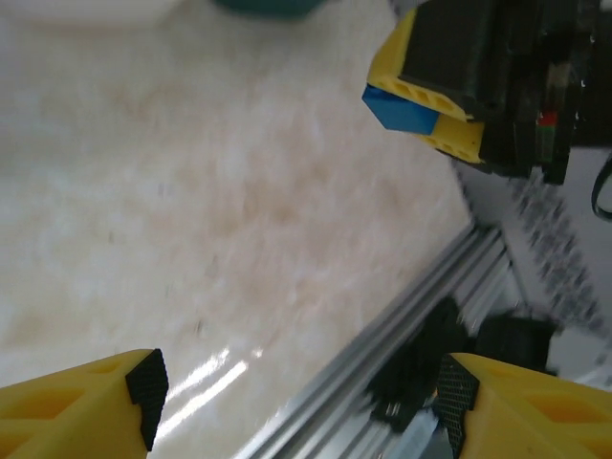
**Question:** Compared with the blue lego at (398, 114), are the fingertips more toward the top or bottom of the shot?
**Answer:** Bottom.

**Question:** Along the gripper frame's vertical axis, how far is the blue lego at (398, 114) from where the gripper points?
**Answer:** 1.5 in up.

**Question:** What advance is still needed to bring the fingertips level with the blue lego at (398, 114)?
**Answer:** Approximately 6.3 in.

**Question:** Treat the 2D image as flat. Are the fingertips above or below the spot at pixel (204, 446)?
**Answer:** Above.

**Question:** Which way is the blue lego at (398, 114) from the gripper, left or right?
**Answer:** Right.

